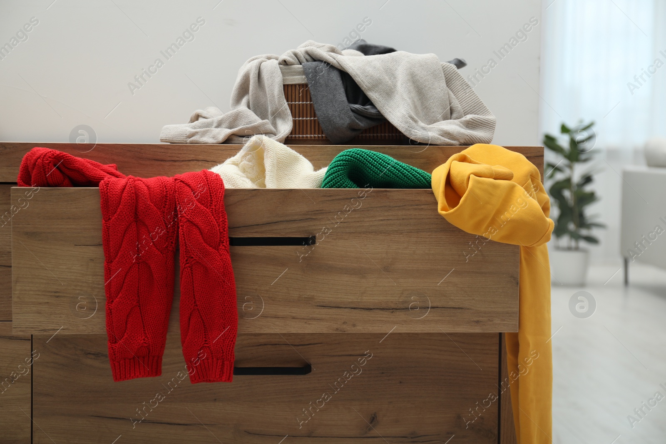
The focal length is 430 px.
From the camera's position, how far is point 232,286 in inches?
23.9

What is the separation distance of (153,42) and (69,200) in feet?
2.61

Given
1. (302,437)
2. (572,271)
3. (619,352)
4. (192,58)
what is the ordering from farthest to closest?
(572,271) → (619,352) → (192,58) → (302,437)

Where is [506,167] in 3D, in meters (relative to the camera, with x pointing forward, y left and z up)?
(0.73, -0.29, 0.09)

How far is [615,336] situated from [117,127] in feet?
6.11

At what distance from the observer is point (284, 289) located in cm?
63

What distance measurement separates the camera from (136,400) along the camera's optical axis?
0.82 metres

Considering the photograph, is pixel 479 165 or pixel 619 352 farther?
pixel 619 352

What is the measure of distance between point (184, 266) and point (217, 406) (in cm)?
36

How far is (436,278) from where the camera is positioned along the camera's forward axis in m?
0.63

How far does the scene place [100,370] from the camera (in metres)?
0.81

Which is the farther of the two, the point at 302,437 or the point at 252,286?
the point at 302,437

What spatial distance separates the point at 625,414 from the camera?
3.63 ft

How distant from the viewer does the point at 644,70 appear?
2566 mm

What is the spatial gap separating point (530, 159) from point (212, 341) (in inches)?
26.1

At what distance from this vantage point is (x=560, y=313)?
6.25 ft

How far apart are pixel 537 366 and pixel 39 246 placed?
0.79 metres

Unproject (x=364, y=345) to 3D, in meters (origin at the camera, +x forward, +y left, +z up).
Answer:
(0.82, -0.06, -0.23)

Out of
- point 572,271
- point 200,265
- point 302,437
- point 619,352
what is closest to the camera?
point 200,265

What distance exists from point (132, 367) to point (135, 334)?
52 millimetres

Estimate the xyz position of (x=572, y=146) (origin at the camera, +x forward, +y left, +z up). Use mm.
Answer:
(2381, -1318, 416)

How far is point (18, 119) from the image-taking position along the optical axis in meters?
1.23
